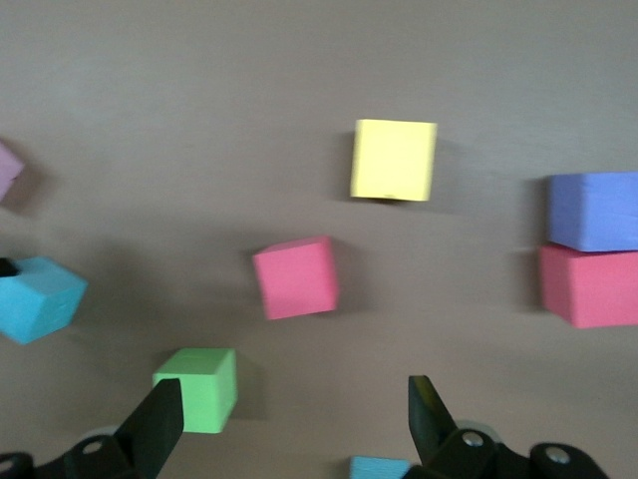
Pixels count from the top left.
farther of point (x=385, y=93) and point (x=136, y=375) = point (x=136, y=375)
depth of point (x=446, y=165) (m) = 0.361
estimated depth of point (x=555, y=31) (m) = 0.334
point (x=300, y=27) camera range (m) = 0.362
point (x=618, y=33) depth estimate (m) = 0.328
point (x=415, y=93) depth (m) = 0.356
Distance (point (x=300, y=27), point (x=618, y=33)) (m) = 0.277
